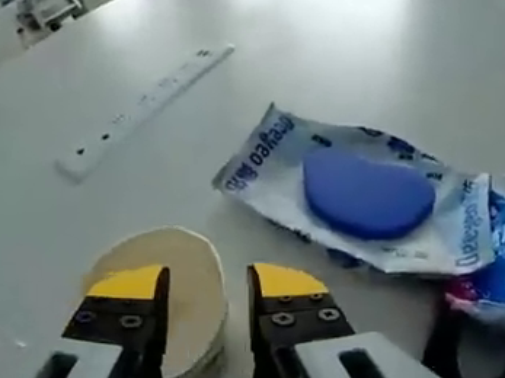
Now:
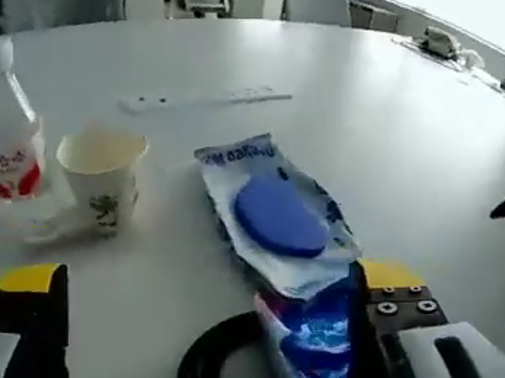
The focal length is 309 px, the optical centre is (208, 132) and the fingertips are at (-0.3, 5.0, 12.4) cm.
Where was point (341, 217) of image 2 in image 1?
[412, 148]
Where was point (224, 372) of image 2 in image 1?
[461, 370]
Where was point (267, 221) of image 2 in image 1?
[364, 207]
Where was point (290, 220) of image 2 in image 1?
[382, 186]
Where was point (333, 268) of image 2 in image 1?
[455, 207]
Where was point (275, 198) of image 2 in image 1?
[346, 173]
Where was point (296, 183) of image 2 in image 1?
[344, 142]
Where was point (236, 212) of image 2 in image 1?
[327, 223]
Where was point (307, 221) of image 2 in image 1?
[396, 175]
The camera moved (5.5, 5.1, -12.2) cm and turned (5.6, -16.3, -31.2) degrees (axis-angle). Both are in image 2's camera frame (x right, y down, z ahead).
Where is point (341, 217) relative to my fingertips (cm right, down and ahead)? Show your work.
Match in image 1: (412, 148)
Lens distortion: too large to triangulate
Depth ≈ 28.5 cm
Right of the camera ≈ 13.5 cm
Down from the camera ≈ 8.7 cm
Offset = (right, down, depth) - fingertips = (13.5, 8.7, 28.5) - (-0.3, 5.0, 12.4) = (13.8, 3.7, 16.1) cm
Is that point where the fingertips would close? no
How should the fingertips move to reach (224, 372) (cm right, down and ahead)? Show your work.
Match in image 1: (461, 370)
Lens distortion: too large to triangulate
Depth ≈ 16.1 cm
Right of the camera ≈ 1.1 cm
Down from the camera ≈ 16.3 cm
Offset = (right, down, depth) - fingertips = (1.1, 16.3, 16.1) - (-0.3, 5.0, 12.4) = (1.4, 11.3, 3.7) cm
Is that point where the fingertips would close? no
